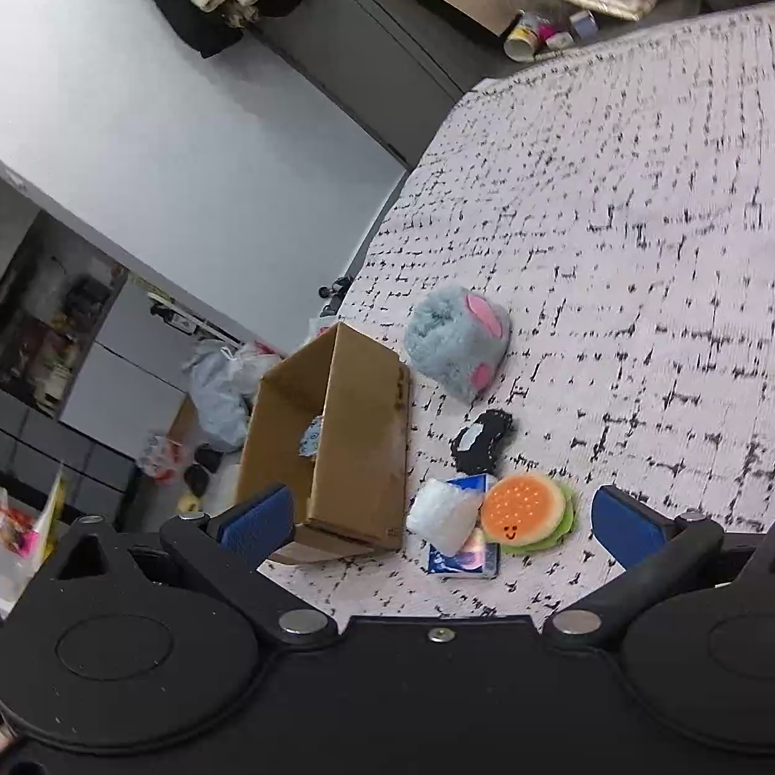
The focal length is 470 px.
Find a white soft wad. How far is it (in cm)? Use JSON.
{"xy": [443, 513], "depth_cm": 27.6}
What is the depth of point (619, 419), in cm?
27.8
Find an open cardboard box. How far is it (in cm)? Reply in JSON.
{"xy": [347, 438], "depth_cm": 36.3}
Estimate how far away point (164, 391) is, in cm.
222.7
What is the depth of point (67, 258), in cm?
203.6
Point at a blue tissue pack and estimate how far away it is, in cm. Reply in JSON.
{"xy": [465, 557], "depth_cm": 29.0}
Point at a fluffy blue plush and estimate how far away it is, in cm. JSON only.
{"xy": [456, 344], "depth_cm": 35.7}
